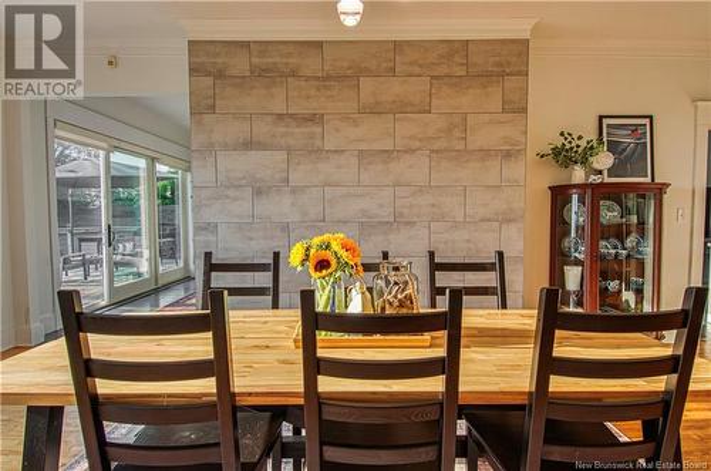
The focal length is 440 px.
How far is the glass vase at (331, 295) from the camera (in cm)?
166.1
